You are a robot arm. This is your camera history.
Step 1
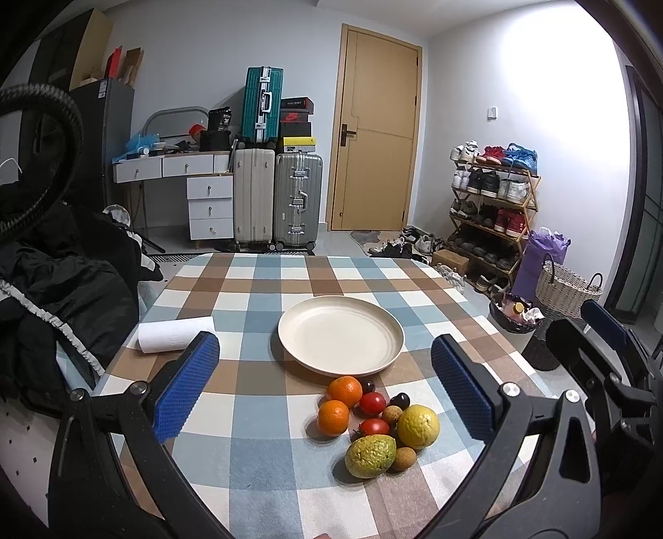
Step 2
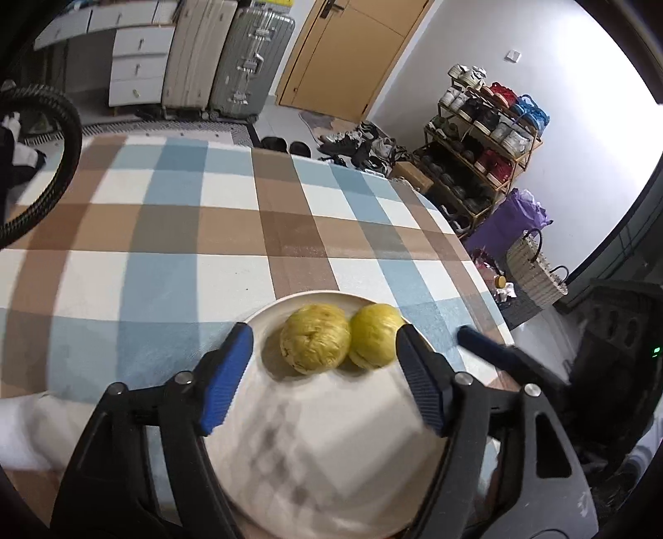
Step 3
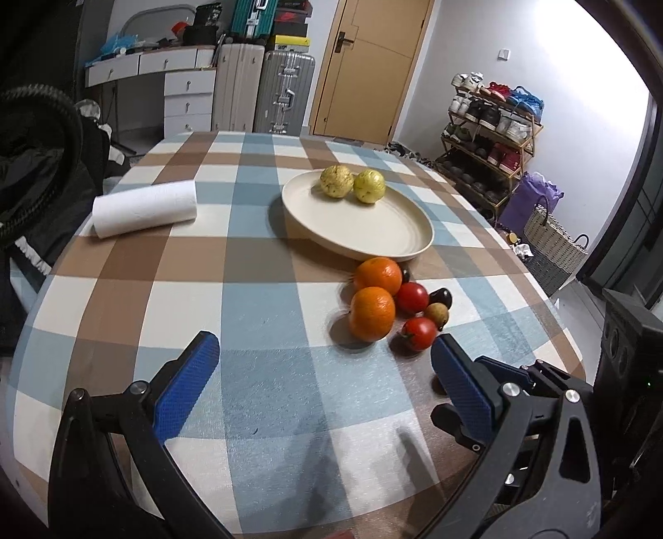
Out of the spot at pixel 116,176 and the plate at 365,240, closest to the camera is the plate at 365,240.
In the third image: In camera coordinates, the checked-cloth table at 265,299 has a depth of 0.21 m.
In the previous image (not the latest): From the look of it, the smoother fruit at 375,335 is 0.17 m from the camera.
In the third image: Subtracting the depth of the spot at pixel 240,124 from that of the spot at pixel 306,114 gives 0.57 m.
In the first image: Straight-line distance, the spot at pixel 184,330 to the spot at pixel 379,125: 2.57 m.
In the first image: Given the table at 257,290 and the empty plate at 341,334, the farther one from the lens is the table.
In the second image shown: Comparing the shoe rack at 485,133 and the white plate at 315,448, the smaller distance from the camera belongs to the white plate.
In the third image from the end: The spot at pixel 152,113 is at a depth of 1.65 m.
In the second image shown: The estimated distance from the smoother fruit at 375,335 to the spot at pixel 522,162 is 1.58 m.
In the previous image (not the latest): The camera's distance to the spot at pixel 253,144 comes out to 1.26 m.
